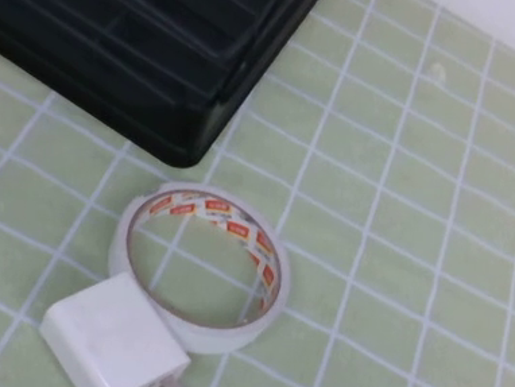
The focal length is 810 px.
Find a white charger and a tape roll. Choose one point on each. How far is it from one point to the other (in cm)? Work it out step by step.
White charger: pixel (105, 333), depth ≈ 36.3 cm
Tape roll: pixel (178, 198), depth ≈ 44.1 cm
Offset across the image ≈ 7.9 cm
Depth offset = 44.1 - 36.3 = 7.8 cm
Total distance = √(offset across the image² + depth offset²) = √(7.9² + 7.8²) = 11.1 cm
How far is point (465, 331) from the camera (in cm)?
47.9
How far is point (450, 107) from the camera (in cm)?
58.3
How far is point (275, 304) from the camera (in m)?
0.42
